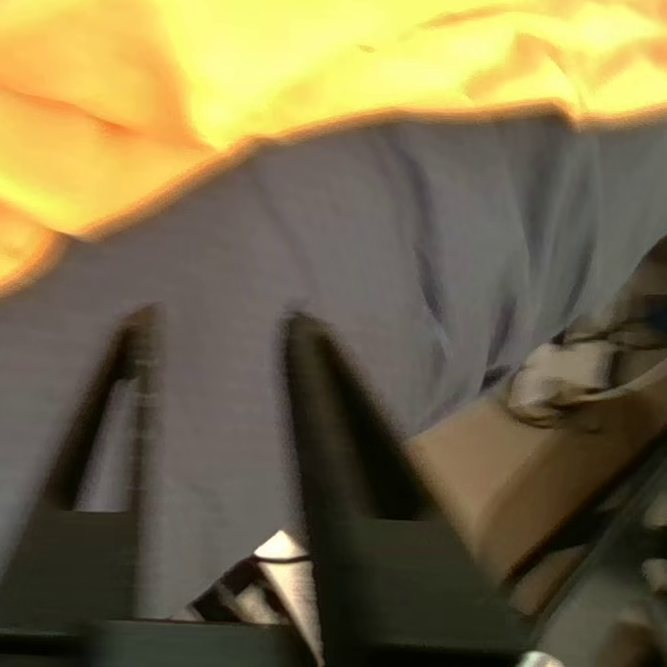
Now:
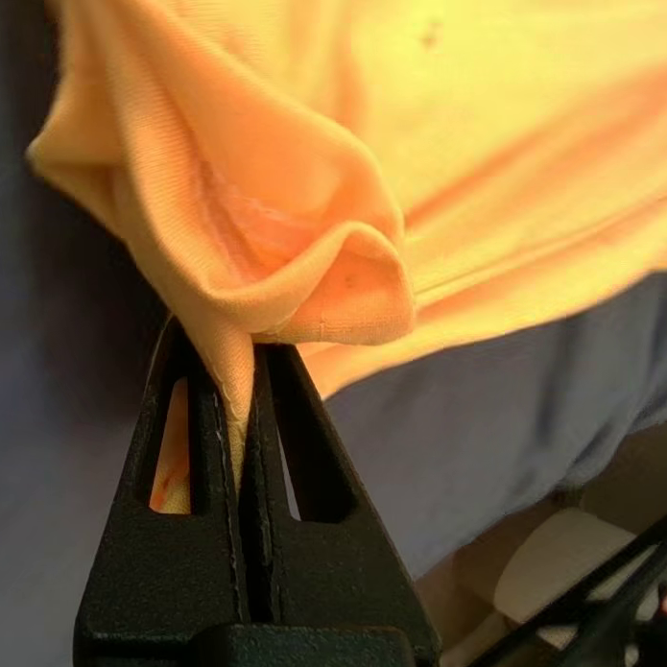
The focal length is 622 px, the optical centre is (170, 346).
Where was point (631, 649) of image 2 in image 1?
[653, 561]
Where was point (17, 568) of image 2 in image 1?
out of view
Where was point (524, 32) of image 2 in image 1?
out of view
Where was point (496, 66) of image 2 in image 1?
out of view
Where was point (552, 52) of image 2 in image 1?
out of view
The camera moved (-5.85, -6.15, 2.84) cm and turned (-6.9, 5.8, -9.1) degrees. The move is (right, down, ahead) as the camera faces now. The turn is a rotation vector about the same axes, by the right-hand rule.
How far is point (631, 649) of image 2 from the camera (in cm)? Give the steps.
Match in image 1: (653, 561)
Lens distortion: too large to triangulate
Estimated depth: about 38.5 cm
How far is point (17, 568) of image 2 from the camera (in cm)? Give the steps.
Match in image 1: out of view, so can't triangulate
Estimated depth: about 14.0 cm
